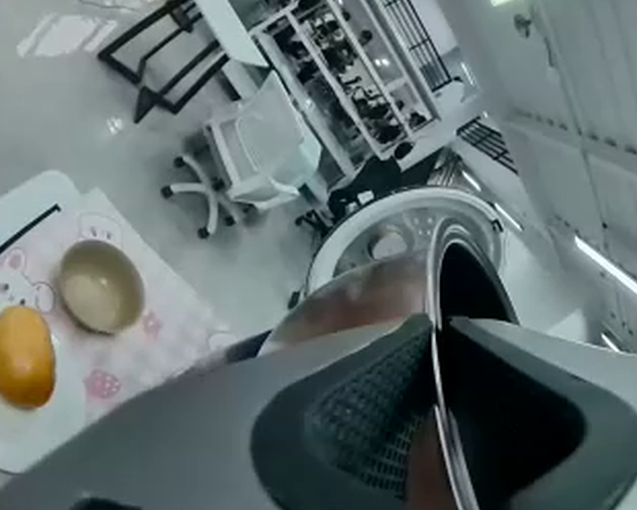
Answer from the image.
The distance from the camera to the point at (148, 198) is 5.5ft.
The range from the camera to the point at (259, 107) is 5.2ft.
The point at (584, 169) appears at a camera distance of 7.7ft.
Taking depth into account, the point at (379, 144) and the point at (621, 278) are 9.6ft apart.
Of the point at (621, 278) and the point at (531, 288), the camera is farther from the point at (531, 288).
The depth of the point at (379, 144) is 10.1ft.
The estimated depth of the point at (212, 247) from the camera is 6.4ft.
